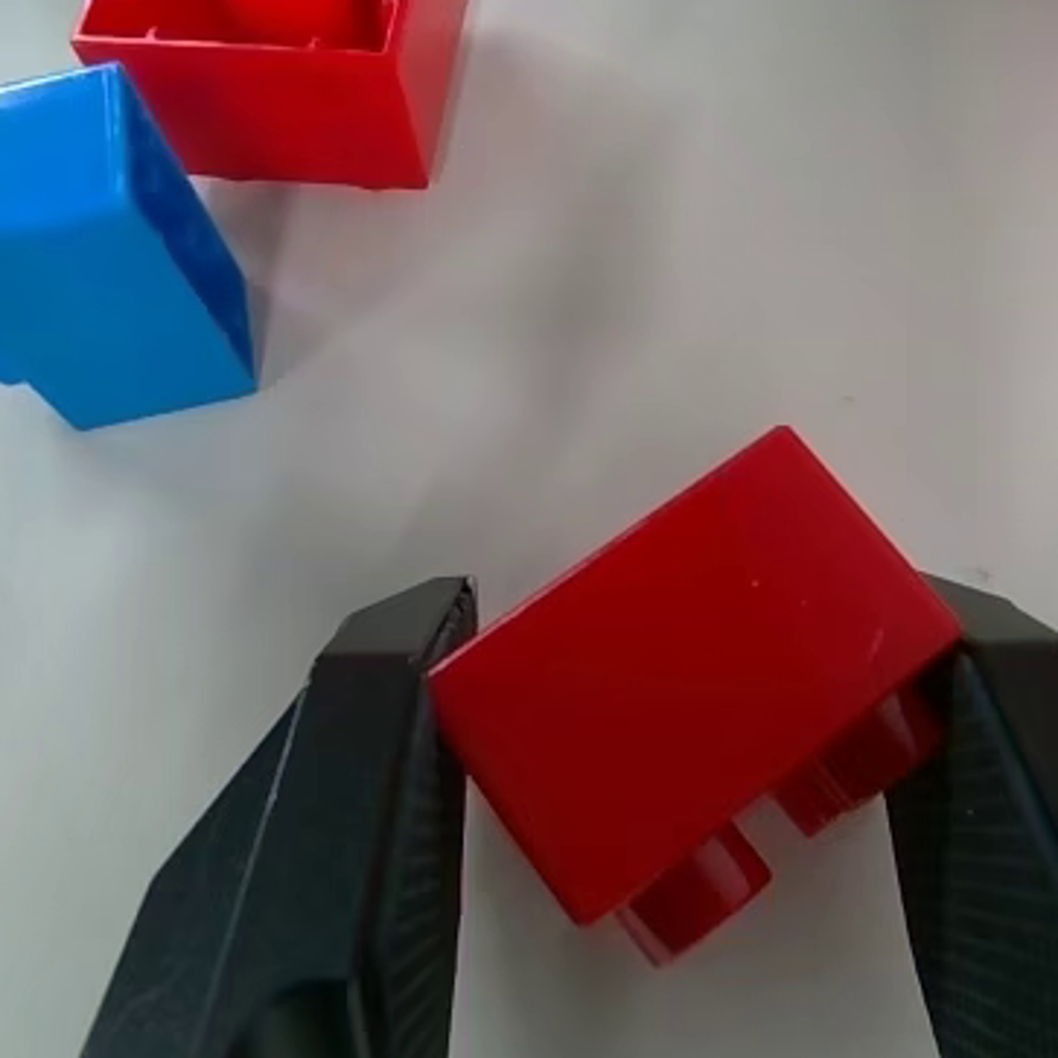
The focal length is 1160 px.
Input: Determine the physical width of the red block. A rough figure will do.
Output: 3 cm
Input: What's the depth of the red block in this frame? A rough figure will do.
Output: 8 cm
